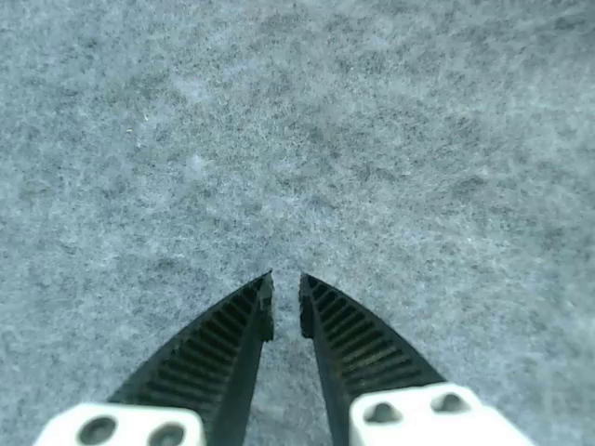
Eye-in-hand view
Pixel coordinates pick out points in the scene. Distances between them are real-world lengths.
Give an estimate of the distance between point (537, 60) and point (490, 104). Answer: 1.9 cm
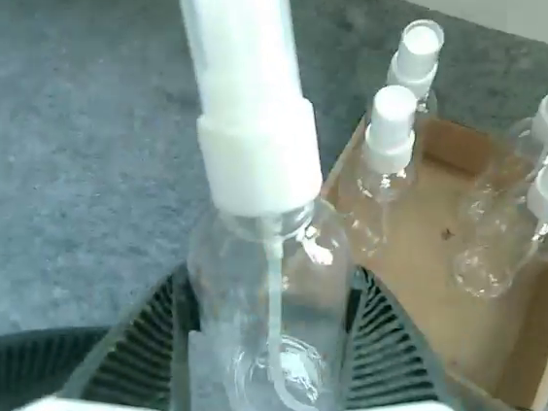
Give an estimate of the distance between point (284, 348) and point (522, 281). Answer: 23.0 cm
